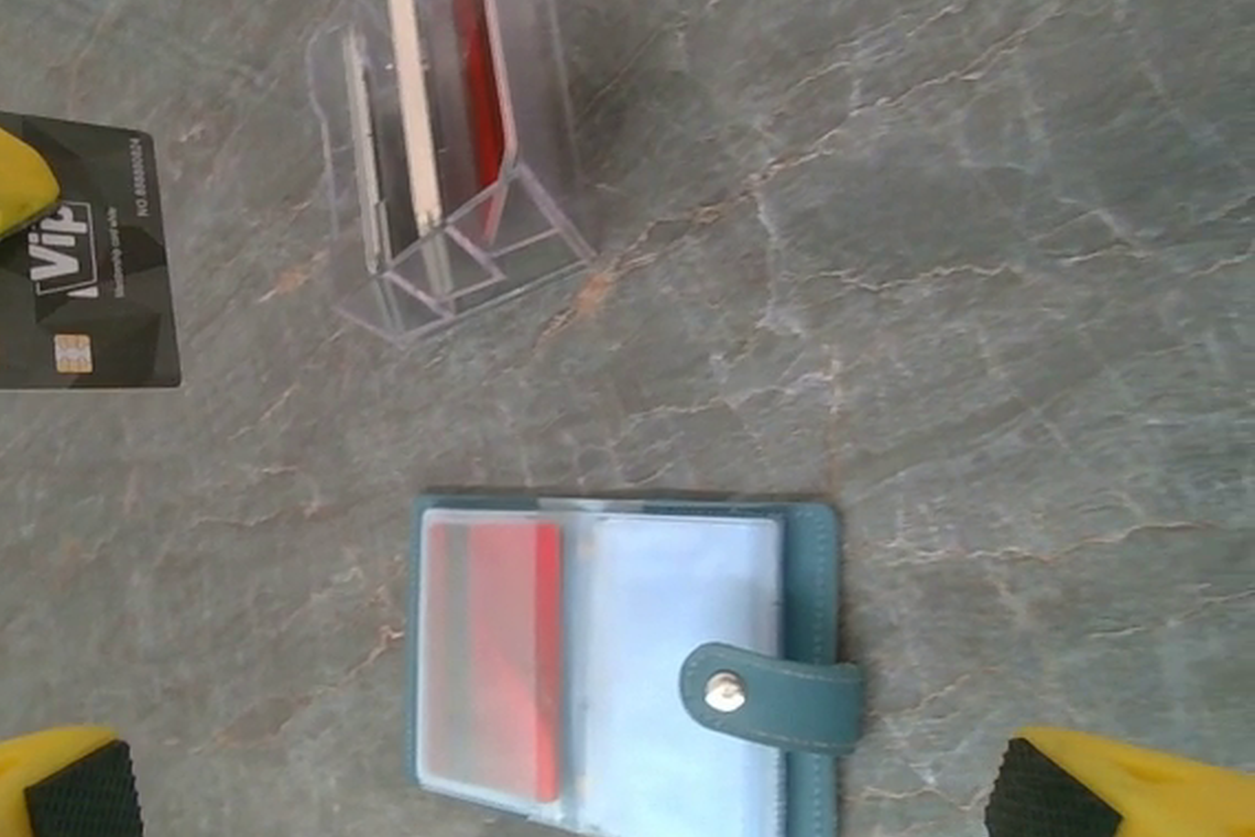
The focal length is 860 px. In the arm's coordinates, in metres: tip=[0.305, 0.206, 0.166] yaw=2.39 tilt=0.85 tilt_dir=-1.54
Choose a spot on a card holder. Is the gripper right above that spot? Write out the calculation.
Card holder: at (817, 582)
Spot straight below the gripper: (946, 637)
Offset right in the picture ≈ -0.030 m
Offset up in the picture ≈ 0.013 m
Picture right, in the arm's axes = (cos(yaw), sin(yaw)) = (cos(2.39), sin(2.39)) = (-0.731, 0.683)
Picture up, in the arm's axes = (-sin(yaw), cos(yaw)) = (-0.683, -0.731)
Move = offset right * picture right + offset up * picture up = -0.030 * (-0.731, 0.683) + 0.013 * (-0.683, -0.731) = (0.013, -0.030) m
Target = tip + move = (0.305, 0.206) + (0.013, -0.030) = (0.318, 0.176) m
Distance to move = sqrt(0.013^2 + (-0.030)^2) = 0.033 m
Lined up (within 0.02 m)? 0.033 >= 0.02, so no
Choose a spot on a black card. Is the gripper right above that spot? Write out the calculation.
Black card: at (78, 249)
Spot straight below the gripper: (946, 637)
Offset right in the picture ≈ -0.188 m
Offset up in the picture ≈ 0.105 m
Picture right, in the arm's axes = (cos(yaw), sin(yaw)) = (cos(2.39), sin(2.39)) = (-0.731, 0.683)
Picture up, in the arm's axes = (-sin(yaw), cos(yaw)) = (-0.683, -0.731)
Move = offset right * picture right + offset up * picture up = -0.188 * (-0.731, 0.683) + 0.105 * (-0.683, -0.731) = (0.066, -0.205) m
Target = tip + move = (0.305, 0.206) + (0.066, -0.205) = (0.371, 0.001) m
Distance to move = sqrt(0.066^2 + (-0.205)^2) = 0.215 m
Lined up (within 0.02 m)? 0.215 >= 0.02, so no
